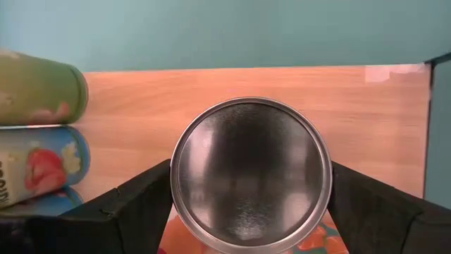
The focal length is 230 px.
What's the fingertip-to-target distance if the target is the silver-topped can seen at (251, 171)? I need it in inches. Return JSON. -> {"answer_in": 0.5}
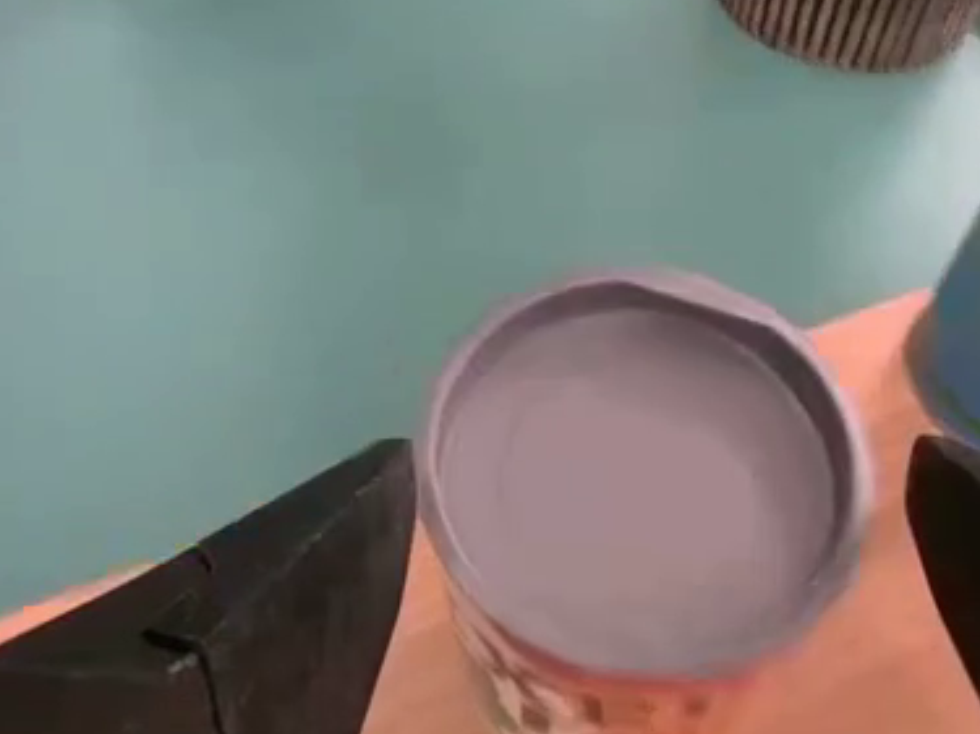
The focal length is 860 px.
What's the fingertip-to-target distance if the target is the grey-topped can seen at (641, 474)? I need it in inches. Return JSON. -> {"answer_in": 0.3}
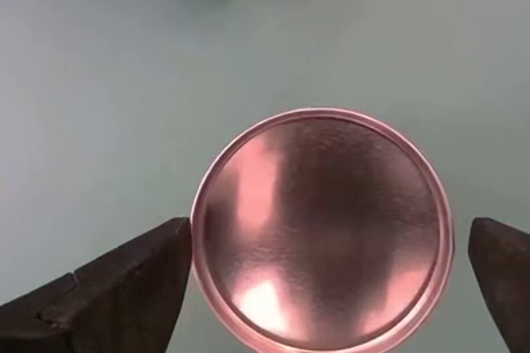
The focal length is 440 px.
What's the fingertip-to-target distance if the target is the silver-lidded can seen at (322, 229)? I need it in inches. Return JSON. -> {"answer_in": 0.3}
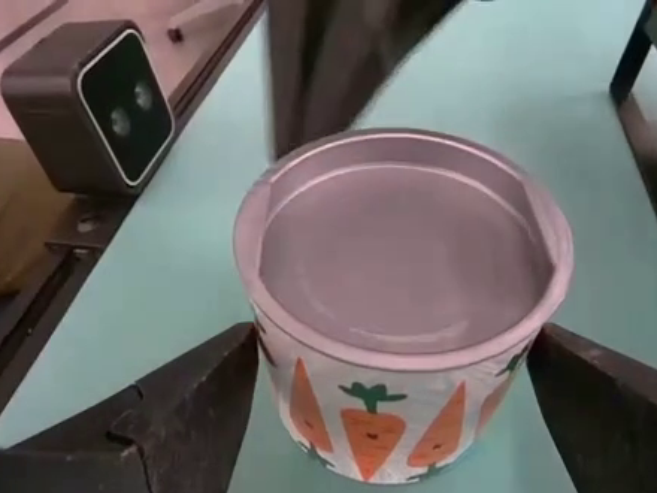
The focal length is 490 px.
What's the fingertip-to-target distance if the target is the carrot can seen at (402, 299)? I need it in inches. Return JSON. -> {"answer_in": 0.8}
